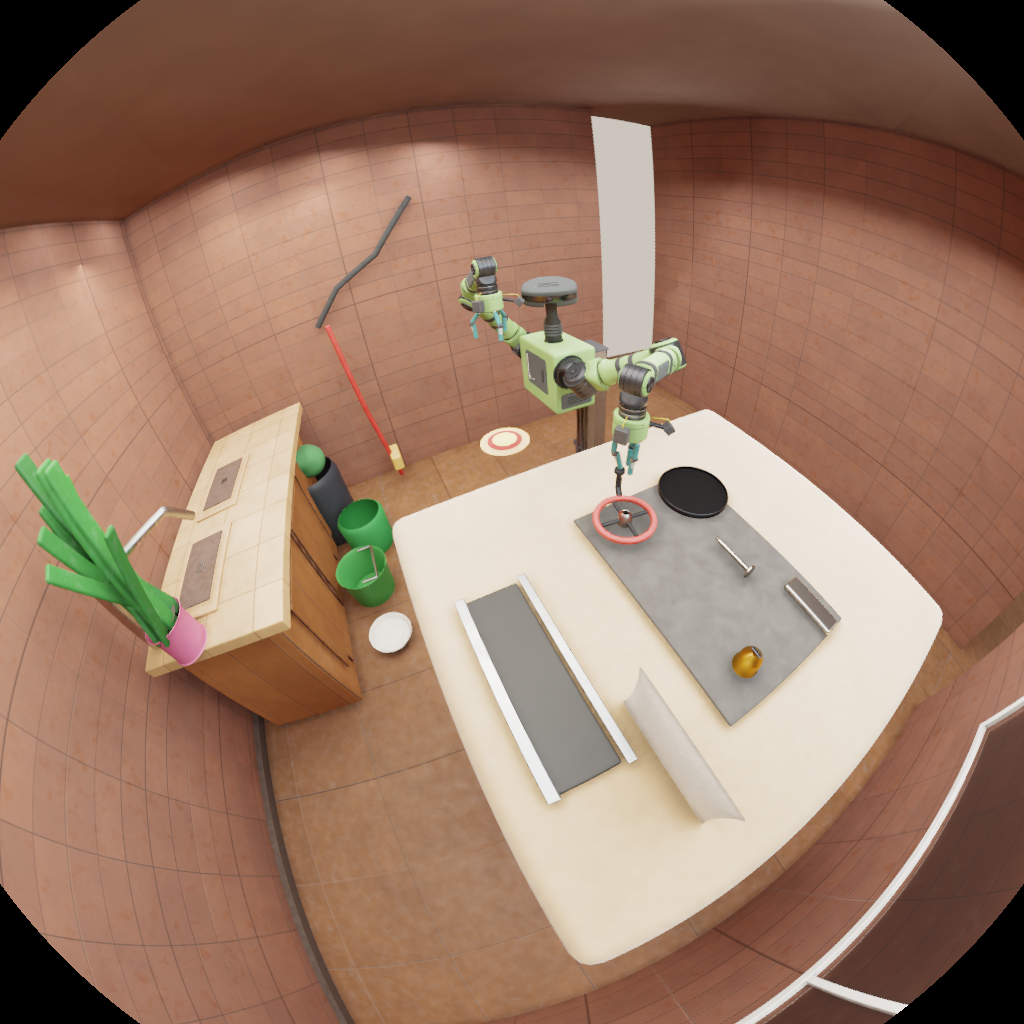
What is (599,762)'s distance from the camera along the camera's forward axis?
53.4 centimetres

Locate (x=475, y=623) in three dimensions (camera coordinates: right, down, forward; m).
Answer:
(-0.075, 0.230, 0.764)

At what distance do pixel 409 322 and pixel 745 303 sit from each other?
8.538 feet

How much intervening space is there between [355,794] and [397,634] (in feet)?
3.067

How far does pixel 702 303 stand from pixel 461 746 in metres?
3.693

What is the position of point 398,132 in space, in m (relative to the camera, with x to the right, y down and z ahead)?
(-0.729, -2.437, 1.499)

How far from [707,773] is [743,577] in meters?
0.501

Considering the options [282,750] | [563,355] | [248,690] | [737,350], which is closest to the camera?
[563,355]

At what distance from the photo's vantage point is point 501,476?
293.6 cm

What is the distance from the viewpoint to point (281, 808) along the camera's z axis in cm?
127.8

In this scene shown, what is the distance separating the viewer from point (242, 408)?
225.1 centimetres

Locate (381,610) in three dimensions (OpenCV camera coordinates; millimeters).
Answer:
(-788, 595, 2161)

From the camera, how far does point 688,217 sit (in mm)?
2324

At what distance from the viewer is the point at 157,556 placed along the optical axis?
1316 millimetres

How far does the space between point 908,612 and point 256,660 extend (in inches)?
87.00

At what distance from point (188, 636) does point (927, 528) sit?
390.4 cm

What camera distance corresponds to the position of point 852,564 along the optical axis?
2.363ft

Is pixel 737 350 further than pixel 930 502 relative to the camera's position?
Yes

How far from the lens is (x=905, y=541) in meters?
1.629

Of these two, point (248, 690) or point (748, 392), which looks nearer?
point (248, 690)

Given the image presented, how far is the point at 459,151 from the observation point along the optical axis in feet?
5.685

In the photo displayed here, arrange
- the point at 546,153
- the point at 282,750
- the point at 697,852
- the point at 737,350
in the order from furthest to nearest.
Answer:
the point at 737,350 → the point at 546,153 → the point at 282,750 → the point at 697,852
